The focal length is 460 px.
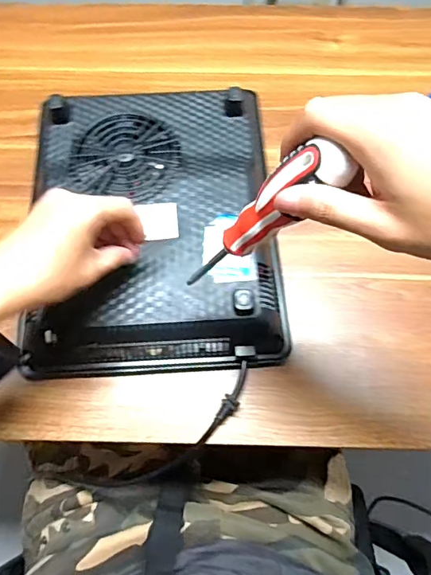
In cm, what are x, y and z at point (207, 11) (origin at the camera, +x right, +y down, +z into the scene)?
(-1.2, -40.4, 65.6)

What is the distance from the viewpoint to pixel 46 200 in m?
0.349

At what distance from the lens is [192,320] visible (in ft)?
1.437

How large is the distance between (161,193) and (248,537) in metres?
0.412

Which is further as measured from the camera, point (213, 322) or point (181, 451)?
point (181, 451)

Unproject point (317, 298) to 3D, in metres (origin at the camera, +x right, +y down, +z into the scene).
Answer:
(0.112, 0.011, 0.515)

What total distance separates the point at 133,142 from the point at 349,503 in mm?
534

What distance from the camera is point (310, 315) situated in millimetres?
515

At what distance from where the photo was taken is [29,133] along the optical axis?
1.910ft

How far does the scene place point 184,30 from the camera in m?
0.640

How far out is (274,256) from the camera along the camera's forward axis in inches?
19.93

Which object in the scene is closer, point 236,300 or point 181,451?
point 236,300

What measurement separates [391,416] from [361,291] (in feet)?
0.416

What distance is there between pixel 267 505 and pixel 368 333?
25.5 cm

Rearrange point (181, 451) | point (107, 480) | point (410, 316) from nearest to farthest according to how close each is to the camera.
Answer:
1. point (410, 316)
2. point (107, 480)
3. point (181, 451)

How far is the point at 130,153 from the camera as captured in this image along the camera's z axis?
50.1 cm

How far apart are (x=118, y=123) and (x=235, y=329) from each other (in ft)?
0.888

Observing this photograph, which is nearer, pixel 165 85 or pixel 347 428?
pixel 347 428

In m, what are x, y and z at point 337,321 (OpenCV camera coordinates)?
(0.131, 0.036, 0.505)

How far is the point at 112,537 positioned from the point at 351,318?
37.0 centimetres

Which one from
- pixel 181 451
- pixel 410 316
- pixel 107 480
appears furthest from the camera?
pixel 181 451

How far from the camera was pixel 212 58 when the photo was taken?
63.2cm

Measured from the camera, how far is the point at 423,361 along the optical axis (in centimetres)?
47.8
